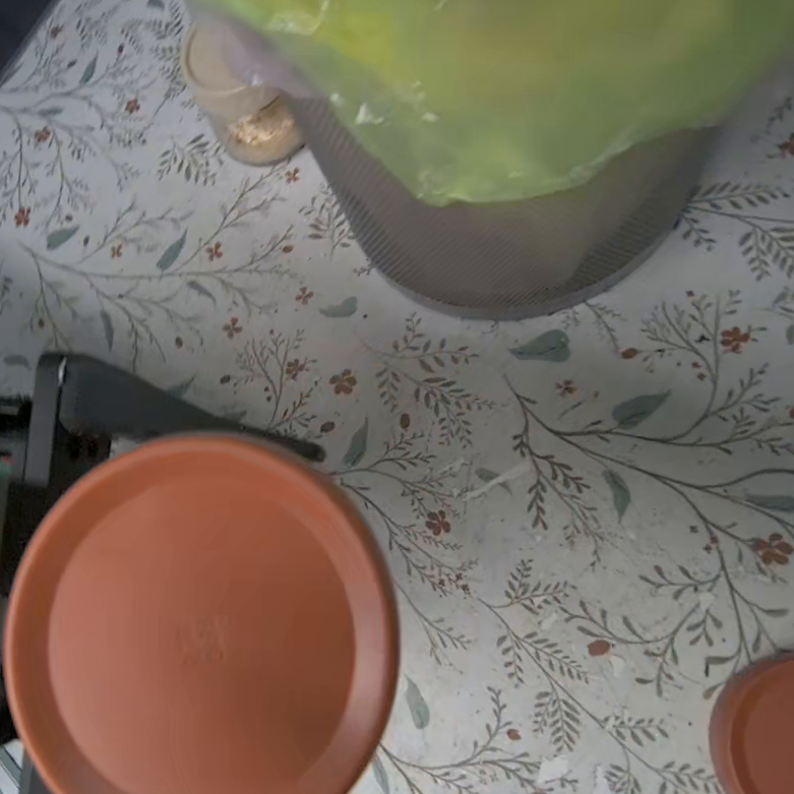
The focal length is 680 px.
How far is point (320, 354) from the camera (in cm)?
45.2
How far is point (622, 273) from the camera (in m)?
0.390
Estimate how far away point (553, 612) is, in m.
0.365
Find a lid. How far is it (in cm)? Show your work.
Position in the image: (201, 597)
Edge pixels: (4, 649), (397, 649)
Size in the image = 397 - 4 = 393 px
Actual size ≈ 7.7 cm
Depth = focal length * actual size / size in the image = 680 * 7.7 / 393 = 13.3 cm
